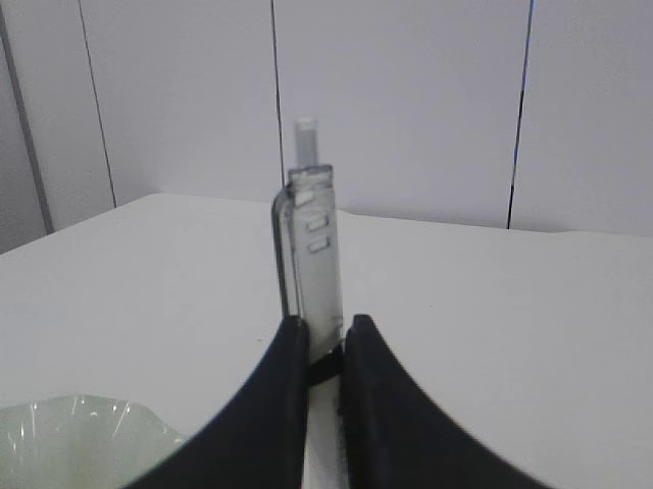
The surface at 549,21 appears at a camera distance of 71 cm.
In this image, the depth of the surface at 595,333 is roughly 51 cm.
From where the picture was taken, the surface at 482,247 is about 73 cm away.
